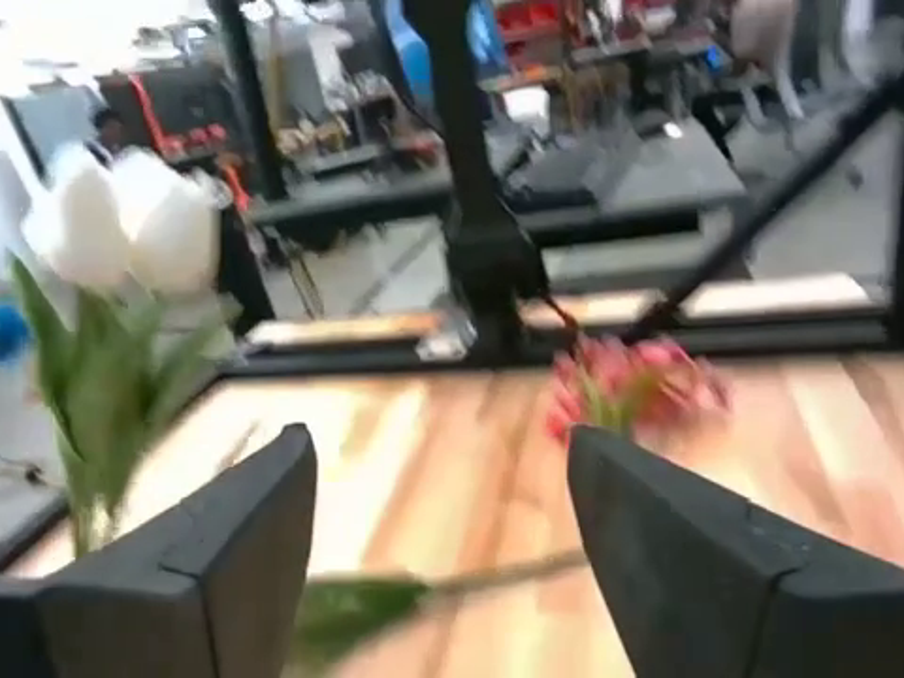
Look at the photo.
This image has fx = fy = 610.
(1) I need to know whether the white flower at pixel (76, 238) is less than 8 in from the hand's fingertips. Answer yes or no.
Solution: Yes
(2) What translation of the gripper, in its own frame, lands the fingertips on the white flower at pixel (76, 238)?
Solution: Left: 4.5 in / up: 0.8 in / forward: 4.1 in
